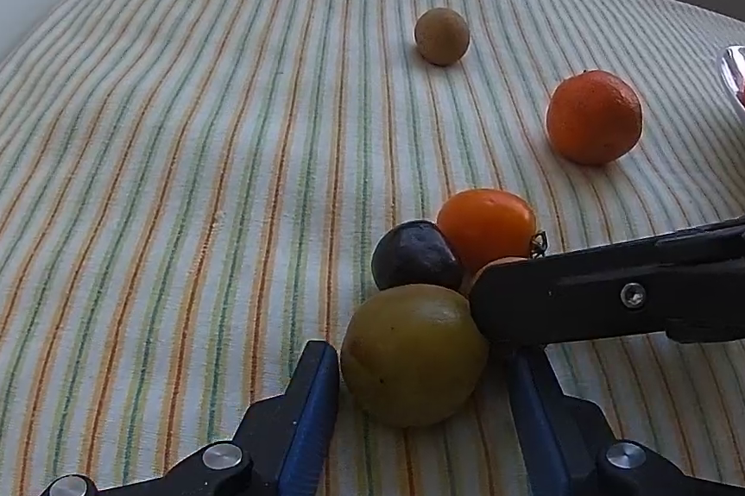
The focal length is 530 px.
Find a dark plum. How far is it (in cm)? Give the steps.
Position in the image: (415, 255)
Edges: (372, 255), (454, 255)
Apparent span = 454 - 372 = 82 px
True span ≈ 2.0 cm
Depth = focal length × true span / apparent span = 530 × 2.0 / 82 = 12.9 cm
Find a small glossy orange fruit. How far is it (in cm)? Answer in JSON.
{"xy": [487, 227], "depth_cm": 13.9}
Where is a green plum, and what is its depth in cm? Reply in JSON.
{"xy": [413, 356], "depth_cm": 10.2}
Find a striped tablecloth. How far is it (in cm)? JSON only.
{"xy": [107, 182], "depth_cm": 14.4}
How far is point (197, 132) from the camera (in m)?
0.17
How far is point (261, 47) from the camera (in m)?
0.21
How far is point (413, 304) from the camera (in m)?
0.11
